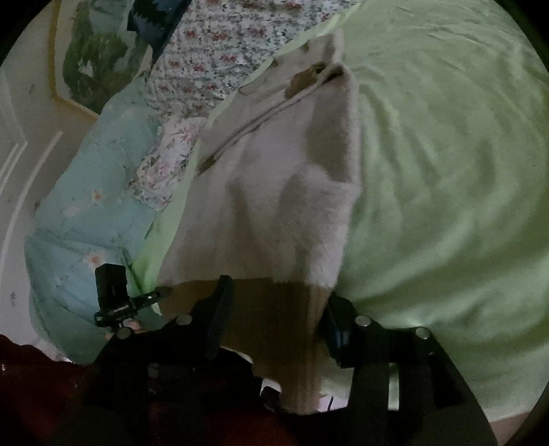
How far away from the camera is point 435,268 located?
2.80 inches

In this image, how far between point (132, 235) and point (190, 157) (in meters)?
0.378

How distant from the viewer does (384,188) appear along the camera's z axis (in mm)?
113

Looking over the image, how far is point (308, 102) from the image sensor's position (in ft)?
0.833

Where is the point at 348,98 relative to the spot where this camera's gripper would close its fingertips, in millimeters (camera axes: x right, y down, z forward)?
(75, -166, 45)

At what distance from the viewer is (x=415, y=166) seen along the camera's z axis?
10.0 cm

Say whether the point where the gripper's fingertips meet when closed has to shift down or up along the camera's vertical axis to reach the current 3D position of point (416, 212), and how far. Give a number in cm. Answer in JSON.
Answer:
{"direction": "up", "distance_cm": 4.4}

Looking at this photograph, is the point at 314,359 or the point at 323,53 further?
the point at 323,53

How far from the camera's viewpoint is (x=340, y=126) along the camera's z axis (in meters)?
0.165

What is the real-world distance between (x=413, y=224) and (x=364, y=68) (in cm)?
23.0

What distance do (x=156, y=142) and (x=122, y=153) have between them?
0.159 m

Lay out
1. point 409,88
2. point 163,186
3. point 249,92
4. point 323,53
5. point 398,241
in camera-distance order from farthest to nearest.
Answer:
point 163,186 > point 249,92 > point 323,53 > point 409,88 > point 398,241

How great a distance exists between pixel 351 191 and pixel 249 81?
593 mm

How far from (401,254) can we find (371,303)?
0.091 feet

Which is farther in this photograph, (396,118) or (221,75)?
(221,75)

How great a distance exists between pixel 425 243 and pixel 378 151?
0.252 ft

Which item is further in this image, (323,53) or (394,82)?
(323,53)

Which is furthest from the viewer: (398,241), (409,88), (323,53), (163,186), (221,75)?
(163,186)

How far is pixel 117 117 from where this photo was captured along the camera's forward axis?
2.105 feet

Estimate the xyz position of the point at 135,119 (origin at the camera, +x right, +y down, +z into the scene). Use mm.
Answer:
(-594, -470, 693)

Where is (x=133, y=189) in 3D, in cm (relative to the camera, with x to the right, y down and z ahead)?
(-56.6, -15.3, 72.7)

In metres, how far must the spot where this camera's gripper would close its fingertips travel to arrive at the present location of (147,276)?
0.603

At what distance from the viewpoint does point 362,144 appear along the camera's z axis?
0.470ft

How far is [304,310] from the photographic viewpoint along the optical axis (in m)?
0.106

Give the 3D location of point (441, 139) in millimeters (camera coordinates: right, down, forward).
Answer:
(101, -53, 88)

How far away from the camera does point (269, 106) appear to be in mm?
327

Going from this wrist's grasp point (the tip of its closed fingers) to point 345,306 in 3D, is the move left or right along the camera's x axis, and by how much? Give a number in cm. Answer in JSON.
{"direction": "right", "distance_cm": 3.3}
